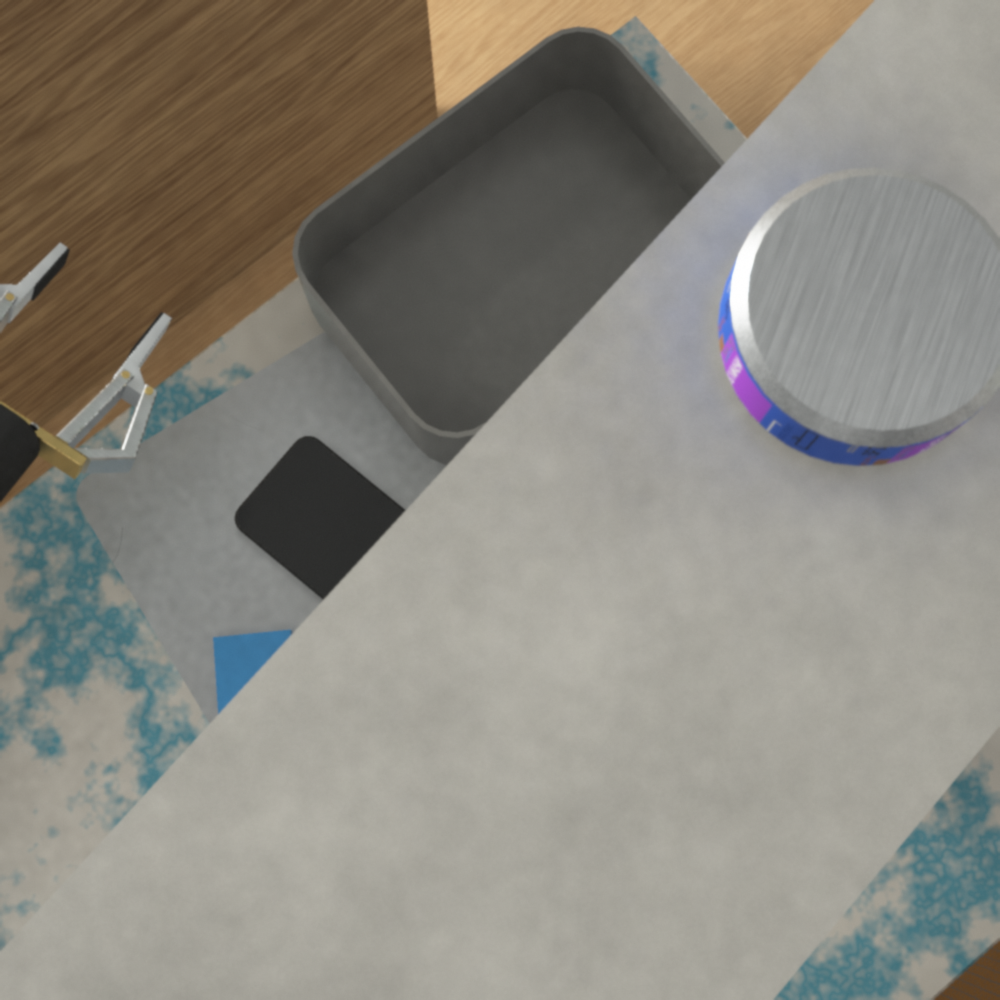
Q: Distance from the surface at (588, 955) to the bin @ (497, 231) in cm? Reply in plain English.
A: ~66.1 centimeters
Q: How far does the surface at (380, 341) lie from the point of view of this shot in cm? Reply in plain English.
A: Its depth is about 101.7 centimeters.
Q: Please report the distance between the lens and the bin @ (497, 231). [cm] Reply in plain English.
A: 103.1 centimeters from the camera.
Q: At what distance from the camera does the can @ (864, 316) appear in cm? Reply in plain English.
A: The can @ (864, 316) sits about 44.6 centimeters away.
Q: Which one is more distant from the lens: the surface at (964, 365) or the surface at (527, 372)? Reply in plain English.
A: Looks like the surface at (527, 372).
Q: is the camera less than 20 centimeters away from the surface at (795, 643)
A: no
